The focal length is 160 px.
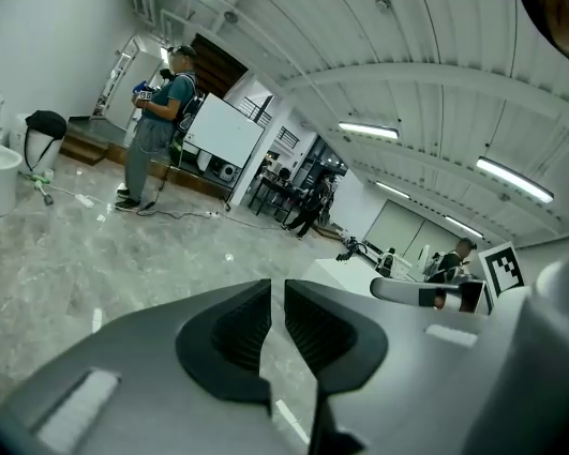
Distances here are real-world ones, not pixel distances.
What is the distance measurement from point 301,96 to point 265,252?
3.420 metres

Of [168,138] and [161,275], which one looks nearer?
[161,275]

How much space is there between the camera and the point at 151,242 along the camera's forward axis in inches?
48.82

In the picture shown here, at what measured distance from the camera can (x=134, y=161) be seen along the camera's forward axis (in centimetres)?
111.4

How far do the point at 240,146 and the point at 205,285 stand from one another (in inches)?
95.39

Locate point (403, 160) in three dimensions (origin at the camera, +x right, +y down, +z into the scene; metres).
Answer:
(2.951, -1.563, 3.223)

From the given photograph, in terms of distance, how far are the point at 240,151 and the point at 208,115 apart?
2.857 ft

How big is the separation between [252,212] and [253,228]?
37.26 inches

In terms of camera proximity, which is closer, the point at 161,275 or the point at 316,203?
the point at 161,275

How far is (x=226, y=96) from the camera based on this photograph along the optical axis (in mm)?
3099

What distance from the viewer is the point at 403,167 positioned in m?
3.567

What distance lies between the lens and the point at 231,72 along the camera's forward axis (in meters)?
2.425

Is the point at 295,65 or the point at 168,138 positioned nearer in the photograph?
the point at 168,138

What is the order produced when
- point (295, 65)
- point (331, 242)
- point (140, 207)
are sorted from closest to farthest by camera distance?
point (140, 207) < point (295, 65) < point (331, 242)

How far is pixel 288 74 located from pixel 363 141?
2.284 m

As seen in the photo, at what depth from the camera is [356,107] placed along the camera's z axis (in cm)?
235.8

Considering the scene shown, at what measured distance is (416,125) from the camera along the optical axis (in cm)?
186.0

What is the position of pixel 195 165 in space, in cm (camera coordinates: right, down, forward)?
(-207.9, -140.4, 325.1)

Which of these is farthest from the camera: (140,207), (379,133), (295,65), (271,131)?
(271,131)

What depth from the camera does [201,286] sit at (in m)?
1.232

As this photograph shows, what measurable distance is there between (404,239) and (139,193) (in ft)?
24.119

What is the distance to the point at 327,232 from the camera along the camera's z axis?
620.7 centimetres

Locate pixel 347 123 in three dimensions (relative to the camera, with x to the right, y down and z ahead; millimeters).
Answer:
(1236, -1951, 2573)
